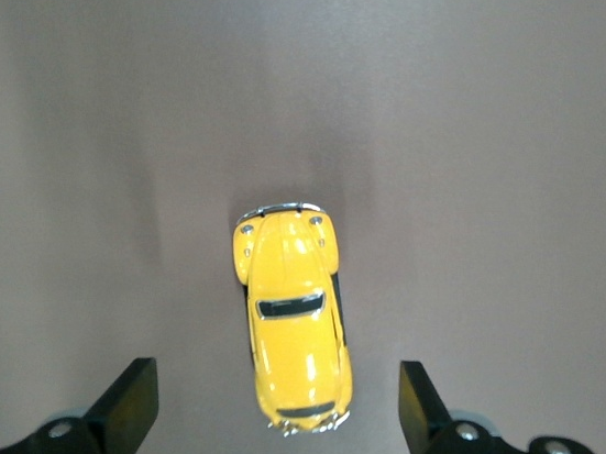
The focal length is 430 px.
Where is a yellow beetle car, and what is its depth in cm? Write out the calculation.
Pixel: (284, 242)
Edge pixels: (249, 324), (341, 313)
Size in the image = √((341 − 249)² + (324 − 313)²) = 93 px
Physical size ≈ 4.0 cm
Distance = focal length × physical size ÷ size in the image = 430 × 4.0 ÷ 93 = 18.5 cm
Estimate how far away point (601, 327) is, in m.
0.222
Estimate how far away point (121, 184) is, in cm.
20.0
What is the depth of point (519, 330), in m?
0.220
